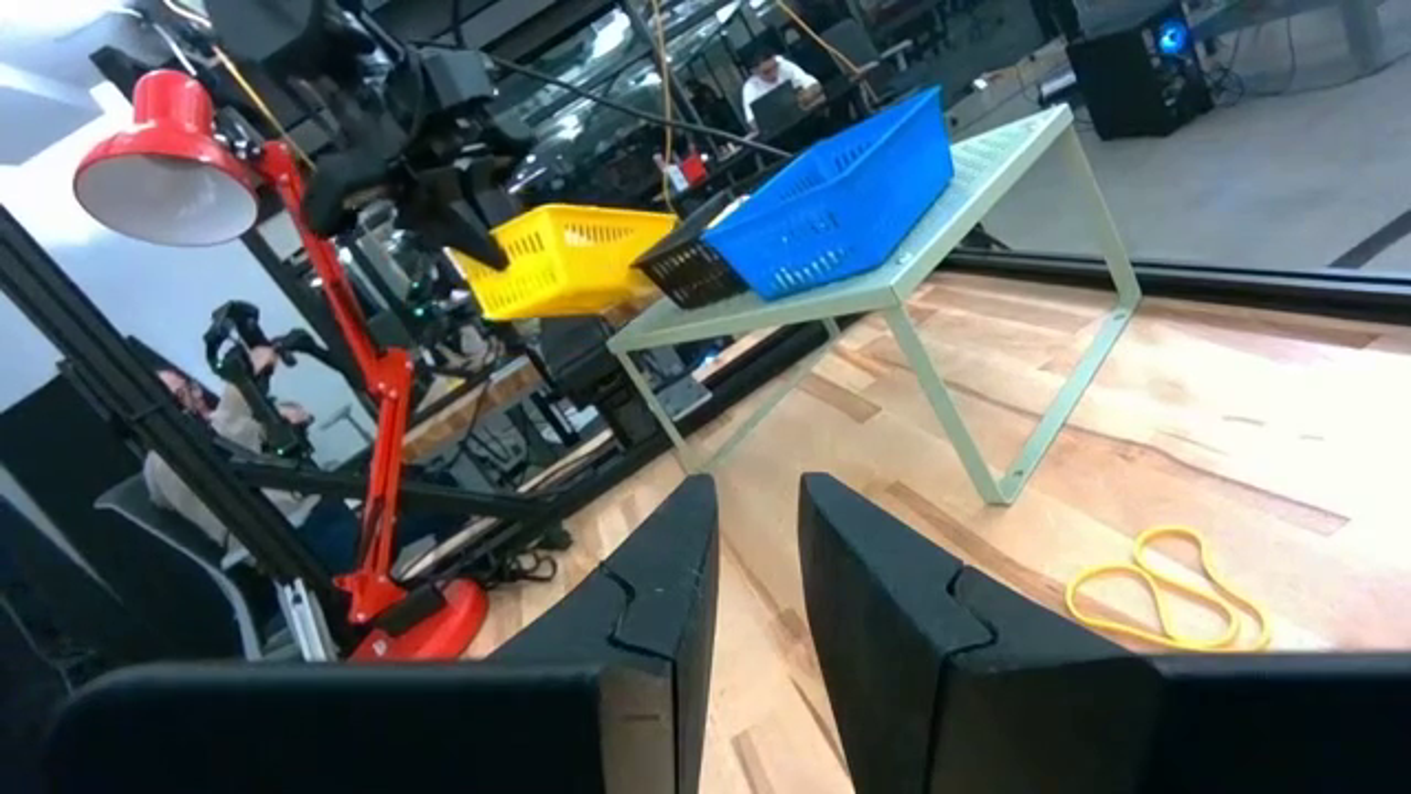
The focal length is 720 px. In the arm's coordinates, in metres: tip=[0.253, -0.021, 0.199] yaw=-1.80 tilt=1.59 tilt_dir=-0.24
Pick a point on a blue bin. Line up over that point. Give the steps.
Blue bin: pixel (825, 221)
Spot straight below the gripper: below the picture
Offset right in the picture ≈ 0.053 m
Offset up in the picture ≈ 0.311 m
Picture right, in the arm's axes = (cos(yaw), sin(yaw)) = (cos(-1.80), sin(-1.80)) = (-0.227, -0.974)
Picture up, in the arm's axes = (-sin(yaw), cos(yaw)) = (0.974, -0.227)
Move = offset right * picture right + offset up * picture up = 0.053 * (-0.227, -0.974) + 0.311 * (0.974, -0.227) = (0.291, -0.122) m
Target = tip + move = (0.253, -0.021) + (0.291, -0.122) = (0.544, -0.143) m
Length of the move = sqrt(0.291^2 + (-0.122)^2) = 0.316 m
Lined up before the move (within 0.02 m)? 0.316 >= 0.02, so no
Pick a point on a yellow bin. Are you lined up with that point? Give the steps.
Yellow bin: pixel (576, 245)
Spot straight below the gripper: below the picture
Offset right in the picture ≈ -0.093 m
Offset up in the picture ≈ 0.413 m
Picture right, in the arm's axes = (cos(yaw), sin(yaw)) = (cos(-1.80), sin(-1.80)) = (-0.227, -0.974)
Picture up, in the arm's axes = (-sin(yaw), cos(yaw)) = (0.974, -0.227)
Move = offset right * picture right + offset up * picture up = -0.093 * (-0.227, -0.974) + 0.413 * (0.974, -0.227) = (0.423, -0.003) m
Target = tip + move = (0.253, -0.021) + (0.423, -0.003) = (0.676, -0.024) m
Length of the move = sqrt(0.423^2 + (-0.003)^2) = 0.423 m
Lined up (within 0.02 m)? 0.423 >= 0.02, so no
